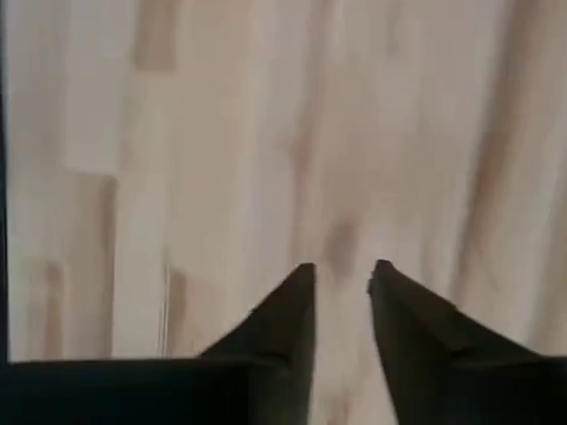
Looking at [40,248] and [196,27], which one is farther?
[40,248]

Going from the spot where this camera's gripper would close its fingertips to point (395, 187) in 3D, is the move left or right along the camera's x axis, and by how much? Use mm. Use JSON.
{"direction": "right", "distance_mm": 44}

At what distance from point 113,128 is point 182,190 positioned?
0.208 ft

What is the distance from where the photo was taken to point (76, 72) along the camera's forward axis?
0.265 metres

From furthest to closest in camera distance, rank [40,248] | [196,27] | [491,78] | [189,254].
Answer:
[40,248]
[189,254]
[196,27]
[491,78]

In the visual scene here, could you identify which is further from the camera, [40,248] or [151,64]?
[40,248]

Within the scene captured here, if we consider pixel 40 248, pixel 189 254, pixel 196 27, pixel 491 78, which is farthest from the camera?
pixel 40 248

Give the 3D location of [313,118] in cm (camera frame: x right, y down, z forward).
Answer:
(1.8, -5.4, 22.1)

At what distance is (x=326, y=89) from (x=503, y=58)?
0.093 metres

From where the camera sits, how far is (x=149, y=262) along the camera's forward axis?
0.882 ft

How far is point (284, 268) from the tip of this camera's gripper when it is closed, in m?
0.134

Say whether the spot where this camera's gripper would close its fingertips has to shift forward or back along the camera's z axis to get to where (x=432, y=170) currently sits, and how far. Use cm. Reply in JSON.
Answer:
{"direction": "forward", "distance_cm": 9.8}

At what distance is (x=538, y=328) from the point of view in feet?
0.657

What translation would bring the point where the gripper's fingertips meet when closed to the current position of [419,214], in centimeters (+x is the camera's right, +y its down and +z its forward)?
(5.8, -1.8, 10.3)

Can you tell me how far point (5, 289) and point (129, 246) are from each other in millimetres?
121

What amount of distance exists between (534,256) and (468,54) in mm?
113

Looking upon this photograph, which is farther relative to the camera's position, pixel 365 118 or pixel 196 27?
pixel 196 27

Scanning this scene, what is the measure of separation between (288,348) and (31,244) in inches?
11.87

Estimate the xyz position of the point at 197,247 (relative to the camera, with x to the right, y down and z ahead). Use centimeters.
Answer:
(-5.5, 2.3, 25.6)

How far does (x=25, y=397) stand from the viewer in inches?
1.48

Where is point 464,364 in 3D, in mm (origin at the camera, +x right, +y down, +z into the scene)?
(26, 22, 54)

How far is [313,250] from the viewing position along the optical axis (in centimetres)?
23.2

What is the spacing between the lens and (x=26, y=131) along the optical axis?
0.931ft

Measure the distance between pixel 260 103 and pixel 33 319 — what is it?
0.244 metres

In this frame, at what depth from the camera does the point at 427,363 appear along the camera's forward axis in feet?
0.214

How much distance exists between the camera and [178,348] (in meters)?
0.272

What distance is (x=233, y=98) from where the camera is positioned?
0.234 meters
